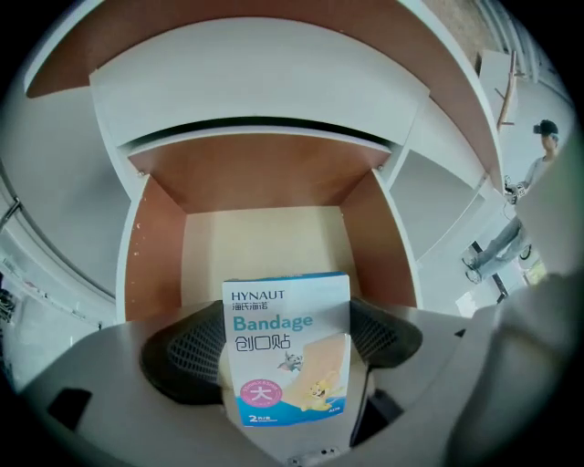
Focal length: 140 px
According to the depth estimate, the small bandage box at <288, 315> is 72 millimeters from the camera.
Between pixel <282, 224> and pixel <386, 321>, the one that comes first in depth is pixel <386, 321>.
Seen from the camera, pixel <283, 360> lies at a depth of 68 millimeters.
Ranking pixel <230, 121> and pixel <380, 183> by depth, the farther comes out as pixel <380, 183>.
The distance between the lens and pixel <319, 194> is 204 millimeters.
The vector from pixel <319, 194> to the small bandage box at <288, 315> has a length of 177 millimeters.
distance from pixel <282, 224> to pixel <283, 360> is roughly 173 millimeters
